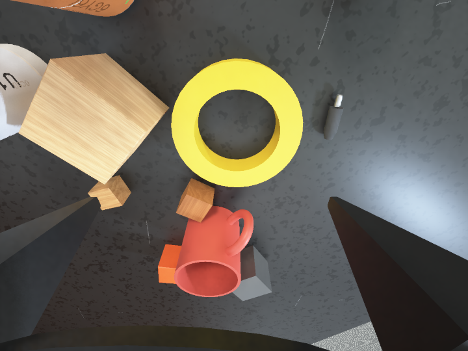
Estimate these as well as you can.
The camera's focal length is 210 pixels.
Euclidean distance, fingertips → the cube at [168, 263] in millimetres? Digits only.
220
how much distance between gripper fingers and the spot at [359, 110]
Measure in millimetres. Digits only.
176
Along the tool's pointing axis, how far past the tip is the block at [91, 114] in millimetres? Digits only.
58
